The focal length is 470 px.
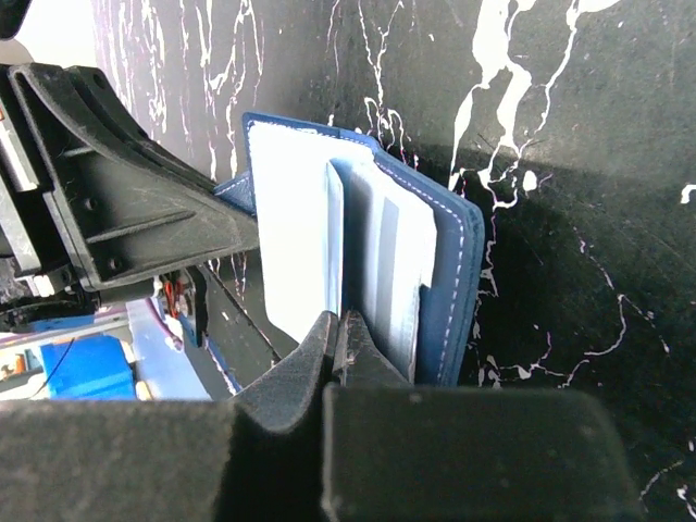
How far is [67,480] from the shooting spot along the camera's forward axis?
0.03 metres

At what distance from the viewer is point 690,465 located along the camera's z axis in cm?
9.5

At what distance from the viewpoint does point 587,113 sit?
100 mm

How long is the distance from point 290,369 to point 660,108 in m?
0.09

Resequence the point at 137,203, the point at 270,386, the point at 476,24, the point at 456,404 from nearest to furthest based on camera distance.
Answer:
the point at 456,404 → the point at 270,386 → the point at 476,24 → the point at 137,203

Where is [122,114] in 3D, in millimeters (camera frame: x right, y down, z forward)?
(-112, -72, 237)

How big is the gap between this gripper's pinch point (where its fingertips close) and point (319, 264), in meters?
0.04

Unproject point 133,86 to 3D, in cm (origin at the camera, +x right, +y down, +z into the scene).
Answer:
(-19.3, -15.7, 42.9)

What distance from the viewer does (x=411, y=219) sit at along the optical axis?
0.417ft

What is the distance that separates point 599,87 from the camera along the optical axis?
9.7cm

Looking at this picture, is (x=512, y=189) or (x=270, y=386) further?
(x=512, y=189)

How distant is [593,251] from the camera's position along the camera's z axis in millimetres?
104

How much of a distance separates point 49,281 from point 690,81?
23.1cm

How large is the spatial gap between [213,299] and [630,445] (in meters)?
0.31

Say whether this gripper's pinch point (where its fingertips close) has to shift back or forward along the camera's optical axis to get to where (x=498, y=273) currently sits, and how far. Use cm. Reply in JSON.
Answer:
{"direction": "back", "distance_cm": 2.1}

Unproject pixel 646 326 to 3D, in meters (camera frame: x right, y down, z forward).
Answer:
(0.064, 0.014, 0.098)

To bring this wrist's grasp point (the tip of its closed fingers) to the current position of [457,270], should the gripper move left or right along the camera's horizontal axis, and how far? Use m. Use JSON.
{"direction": "right", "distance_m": 0.030}

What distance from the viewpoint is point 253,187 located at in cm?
21.0

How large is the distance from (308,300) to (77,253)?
0.11 metres

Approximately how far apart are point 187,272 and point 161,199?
0.17 metres

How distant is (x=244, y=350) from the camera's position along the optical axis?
32.3 centimetres

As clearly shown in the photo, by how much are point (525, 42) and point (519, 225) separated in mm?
43

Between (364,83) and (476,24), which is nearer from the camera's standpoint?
(476,24)

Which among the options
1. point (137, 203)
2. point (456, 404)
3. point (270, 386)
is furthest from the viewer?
point (137, 203)

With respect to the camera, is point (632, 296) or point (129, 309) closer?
point (632, 296)

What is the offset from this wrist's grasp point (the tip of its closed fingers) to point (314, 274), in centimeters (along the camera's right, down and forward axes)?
(-1.0, -1.4, 3.5)

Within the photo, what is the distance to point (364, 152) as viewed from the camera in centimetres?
14.5
